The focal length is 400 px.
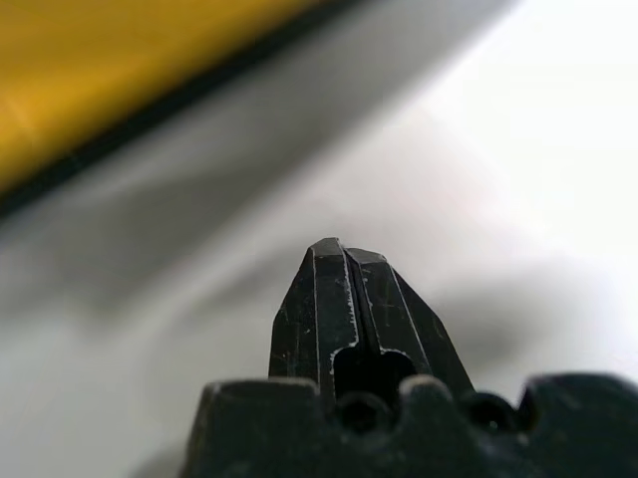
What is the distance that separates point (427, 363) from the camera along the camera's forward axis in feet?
0.201

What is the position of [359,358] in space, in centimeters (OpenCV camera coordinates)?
(0.7, 2.0, 6.5)

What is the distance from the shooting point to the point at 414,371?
0.061 meters

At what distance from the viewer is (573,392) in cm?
5.0

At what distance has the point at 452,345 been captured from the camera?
6.5cm

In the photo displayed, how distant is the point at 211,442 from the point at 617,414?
49 millimetres

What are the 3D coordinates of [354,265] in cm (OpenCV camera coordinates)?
(0.8, 0.6, 8.2)

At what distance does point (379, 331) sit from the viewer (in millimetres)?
66

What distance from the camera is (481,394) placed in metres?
0.056

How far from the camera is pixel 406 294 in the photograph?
0.243ft

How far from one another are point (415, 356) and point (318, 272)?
25 millimetres

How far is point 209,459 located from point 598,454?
4.3 cm

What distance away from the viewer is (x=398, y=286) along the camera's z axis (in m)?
0.076

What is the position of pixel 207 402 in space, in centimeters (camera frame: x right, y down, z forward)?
(-1.4, 2.1, 5.1)

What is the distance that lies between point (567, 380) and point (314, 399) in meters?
0.034

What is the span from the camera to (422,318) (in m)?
0.069
